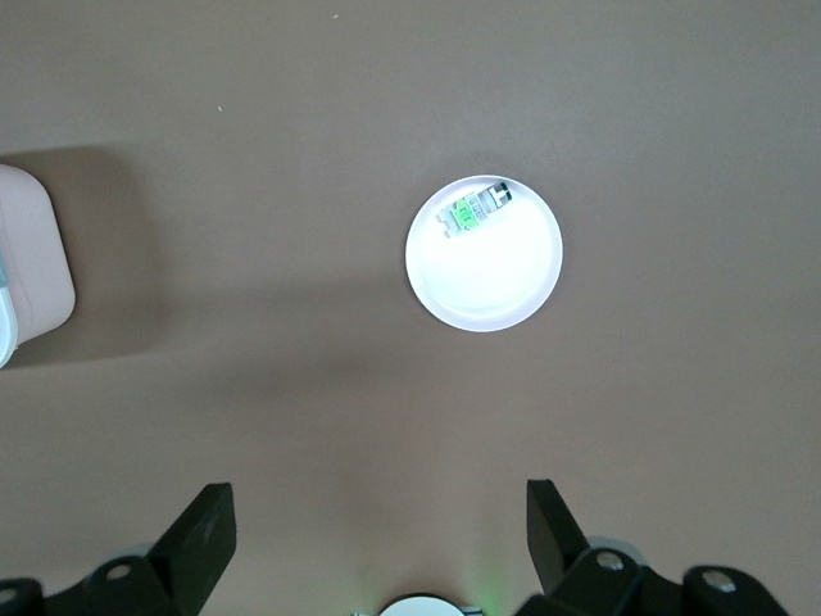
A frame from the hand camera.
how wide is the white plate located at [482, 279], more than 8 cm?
Yes.

